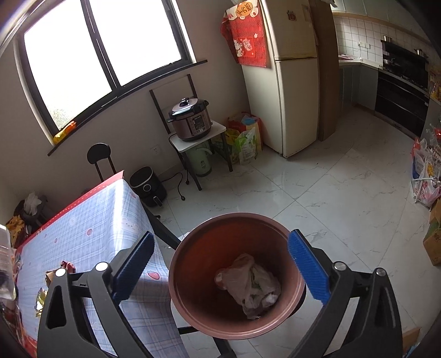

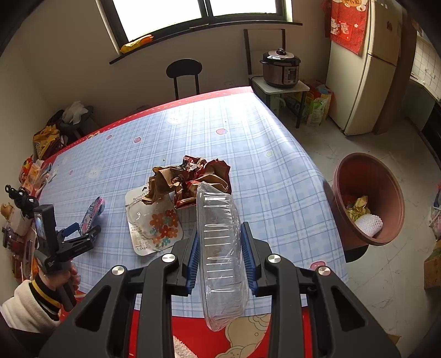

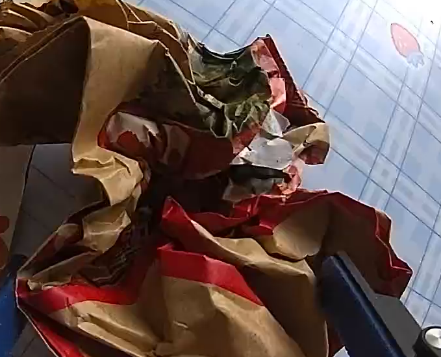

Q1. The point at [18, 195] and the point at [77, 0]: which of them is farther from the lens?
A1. point at [18, 195]

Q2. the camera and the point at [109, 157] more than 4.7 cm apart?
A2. yes

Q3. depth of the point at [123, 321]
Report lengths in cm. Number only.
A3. 9.8

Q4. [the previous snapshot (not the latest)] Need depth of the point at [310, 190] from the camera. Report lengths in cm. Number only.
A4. 26.4

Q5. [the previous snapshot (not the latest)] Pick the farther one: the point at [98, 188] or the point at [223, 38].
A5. point at [223, 38]

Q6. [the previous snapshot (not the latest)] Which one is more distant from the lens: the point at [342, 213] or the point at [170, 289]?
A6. point at [342, 213]

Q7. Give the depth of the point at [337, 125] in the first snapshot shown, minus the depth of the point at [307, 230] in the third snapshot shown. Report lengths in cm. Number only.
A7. 150.1

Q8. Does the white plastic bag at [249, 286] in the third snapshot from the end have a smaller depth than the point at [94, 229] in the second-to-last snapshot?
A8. no

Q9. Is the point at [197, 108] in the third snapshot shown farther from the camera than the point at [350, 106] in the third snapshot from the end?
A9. no

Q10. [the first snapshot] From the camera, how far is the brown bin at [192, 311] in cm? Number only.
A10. 24.9

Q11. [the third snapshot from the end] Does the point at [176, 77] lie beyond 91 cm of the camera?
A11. yes

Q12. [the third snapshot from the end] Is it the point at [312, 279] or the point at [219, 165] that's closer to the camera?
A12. point at [312, 279]

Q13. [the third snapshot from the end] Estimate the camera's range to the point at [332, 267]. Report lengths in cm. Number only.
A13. 6.4

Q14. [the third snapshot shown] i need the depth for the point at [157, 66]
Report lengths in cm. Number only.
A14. 10.4

